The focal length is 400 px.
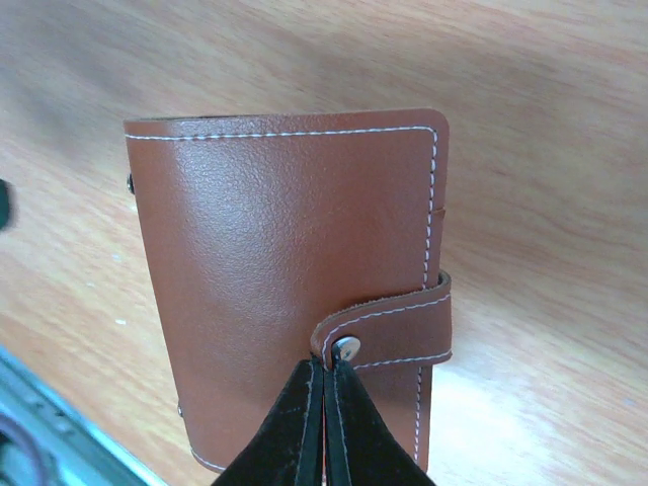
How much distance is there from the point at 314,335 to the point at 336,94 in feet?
0.34

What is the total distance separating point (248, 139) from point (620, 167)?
0.391ft

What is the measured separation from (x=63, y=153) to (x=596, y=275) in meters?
0.25

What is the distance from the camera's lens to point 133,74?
189 millimetres

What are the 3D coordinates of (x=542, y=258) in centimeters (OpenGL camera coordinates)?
(7.6, -0.6, -13.6)

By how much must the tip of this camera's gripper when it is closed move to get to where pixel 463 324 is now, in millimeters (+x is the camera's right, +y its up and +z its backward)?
(52, 2, -52)

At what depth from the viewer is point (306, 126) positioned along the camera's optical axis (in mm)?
82

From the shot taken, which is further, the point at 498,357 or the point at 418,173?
the point at 498,357

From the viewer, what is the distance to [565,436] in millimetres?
139

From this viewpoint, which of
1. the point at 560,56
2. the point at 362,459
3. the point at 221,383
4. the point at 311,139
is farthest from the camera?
the point at 560,56

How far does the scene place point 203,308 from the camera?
0.321ft

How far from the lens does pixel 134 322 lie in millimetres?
204

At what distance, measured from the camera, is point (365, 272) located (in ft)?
0.30

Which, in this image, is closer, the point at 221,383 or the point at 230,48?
the point at 221,383

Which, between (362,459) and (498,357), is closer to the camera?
(362,459)

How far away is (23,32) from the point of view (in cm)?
21.2

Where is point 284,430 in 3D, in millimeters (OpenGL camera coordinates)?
(-6, -29, -61)

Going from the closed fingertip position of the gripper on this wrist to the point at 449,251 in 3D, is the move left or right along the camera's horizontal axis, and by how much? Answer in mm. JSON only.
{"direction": "right", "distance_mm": 47}

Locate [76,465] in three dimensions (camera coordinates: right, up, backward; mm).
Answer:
(-145, -134, -234)

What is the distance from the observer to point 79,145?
0.20 m

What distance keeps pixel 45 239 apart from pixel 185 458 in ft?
0.47

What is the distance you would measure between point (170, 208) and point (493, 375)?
0.13 metres

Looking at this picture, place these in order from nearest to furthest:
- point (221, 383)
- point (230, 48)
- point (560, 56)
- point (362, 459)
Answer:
1. point (362, 459)
2. point (221, 383)
3. point (560, 56)
4. point (230, 48)

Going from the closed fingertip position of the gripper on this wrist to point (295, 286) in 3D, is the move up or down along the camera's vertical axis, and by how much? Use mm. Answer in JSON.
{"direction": "up", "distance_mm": 23}

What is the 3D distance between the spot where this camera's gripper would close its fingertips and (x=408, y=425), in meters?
0.03

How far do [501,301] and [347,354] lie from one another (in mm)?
78

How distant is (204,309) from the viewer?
0.321ft
